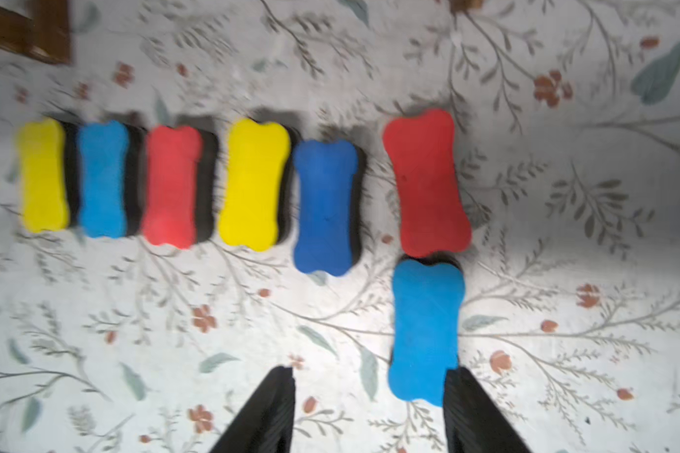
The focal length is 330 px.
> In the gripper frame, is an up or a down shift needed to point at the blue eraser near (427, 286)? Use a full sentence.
For pointing at the blue eraser near (427, 286), the required vertical shift in the tool frame is down.
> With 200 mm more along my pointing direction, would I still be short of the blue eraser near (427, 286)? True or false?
False.
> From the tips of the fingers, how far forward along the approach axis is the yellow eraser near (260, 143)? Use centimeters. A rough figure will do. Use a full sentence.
The approach depth from the fingertips to the yellow eraser near (260, 143) is about 12 cm.
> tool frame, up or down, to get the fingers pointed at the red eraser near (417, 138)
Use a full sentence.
In the gripper's own frame, pointing straight at the red eraser near (417, 138) requires the gripper to move up.
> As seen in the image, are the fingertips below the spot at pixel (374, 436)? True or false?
False.
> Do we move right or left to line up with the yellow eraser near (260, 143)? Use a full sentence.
In the photo, the yellow eraser near (260, 143) is found to the left of the gripper.
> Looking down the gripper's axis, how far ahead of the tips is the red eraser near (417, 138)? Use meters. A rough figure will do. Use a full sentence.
The forward offset of the red eraser near (417, 138) from the gripper's fingertips along the tool axis is 0.11 m.
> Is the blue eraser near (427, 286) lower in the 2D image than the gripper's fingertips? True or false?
False.
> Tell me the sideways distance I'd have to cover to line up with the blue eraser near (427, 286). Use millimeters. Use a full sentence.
With respect to the gripper tips, the lateral displacement of the blue eraser near (427, 286) is 29 mm to the right.
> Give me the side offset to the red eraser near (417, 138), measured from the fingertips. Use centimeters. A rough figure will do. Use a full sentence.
The horizontal offset in the image from the tool tip to the red eraser near (417, 138) is 2 cm to the right.
